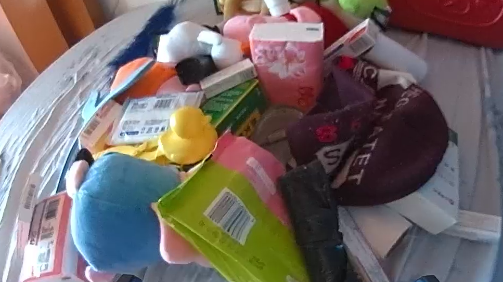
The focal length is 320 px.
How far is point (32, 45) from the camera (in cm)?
83.2
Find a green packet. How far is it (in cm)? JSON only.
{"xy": [243, 235], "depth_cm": 23.8}
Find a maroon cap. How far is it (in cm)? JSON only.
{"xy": [378, 146], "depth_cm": 27.1}
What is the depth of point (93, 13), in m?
0.770
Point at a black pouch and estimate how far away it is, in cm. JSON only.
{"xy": [321, 235], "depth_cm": 25.2}
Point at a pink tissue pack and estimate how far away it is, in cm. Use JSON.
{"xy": [290, 63], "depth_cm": 36.7}
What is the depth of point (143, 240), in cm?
24.5
